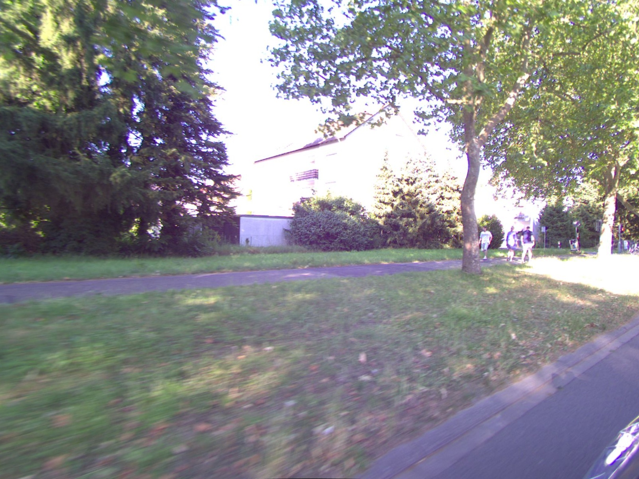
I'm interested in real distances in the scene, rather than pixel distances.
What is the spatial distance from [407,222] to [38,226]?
2753 cm

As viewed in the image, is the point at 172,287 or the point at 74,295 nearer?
the point at 74,295

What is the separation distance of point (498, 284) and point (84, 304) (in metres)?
8.99

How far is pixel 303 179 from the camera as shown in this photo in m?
43.0

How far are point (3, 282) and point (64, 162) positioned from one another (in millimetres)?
7106

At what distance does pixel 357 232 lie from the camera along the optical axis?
94.2 feet

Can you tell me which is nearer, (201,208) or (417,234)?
(201,208)

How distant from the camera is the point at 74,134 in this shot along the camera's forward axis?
17.3 metres

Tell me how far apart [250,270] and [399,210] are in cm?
2482

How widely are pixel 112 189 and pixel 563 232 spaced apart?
190ft

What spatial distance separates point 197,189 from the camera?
18658 mm

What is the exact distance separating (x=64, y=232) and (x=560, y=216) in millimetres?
58021

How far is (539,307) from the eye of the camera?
743 cm

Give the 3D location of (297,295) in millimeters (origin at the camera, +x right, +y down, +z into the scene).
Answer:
(-398, 985, 7230)

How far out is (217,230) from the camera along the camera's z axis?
27.5 m

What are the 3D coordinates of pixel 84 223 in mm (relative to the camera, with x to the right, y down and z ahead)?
(-10248, -661, 17124)

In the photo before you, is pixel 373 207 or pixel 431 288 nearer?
pixel 431 288

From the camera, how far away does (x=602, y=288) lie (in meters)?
10.2

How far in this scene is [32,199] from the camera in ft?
44.3

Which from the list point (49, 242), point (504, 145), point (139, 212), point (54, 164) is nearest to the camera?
point (54, 164)

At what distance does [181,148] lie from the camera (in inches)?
809

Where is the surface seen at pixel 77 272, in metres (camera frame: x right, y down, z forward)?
(-5.88, 0.78, 9.57)

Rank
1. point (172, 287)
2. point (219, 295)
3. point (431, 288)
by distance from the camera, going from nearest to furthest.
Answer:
point (219, 295)
point (172, 287)
point (431, 288)
